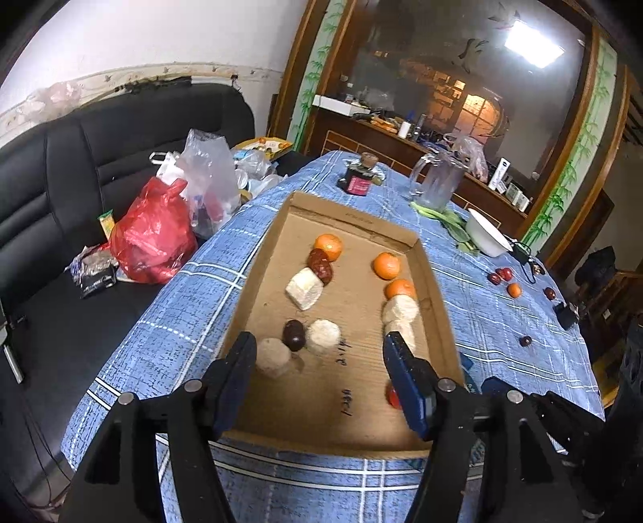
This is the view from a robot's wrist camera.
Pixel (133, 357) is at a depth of 0.146 m.
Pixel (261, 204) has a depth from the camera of 0.350 m.
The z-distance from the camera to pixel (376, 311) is 0.264 m.
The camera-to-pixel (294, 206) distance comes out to 0.344 m.
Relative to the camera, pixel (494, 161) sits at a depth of 0.922 m.
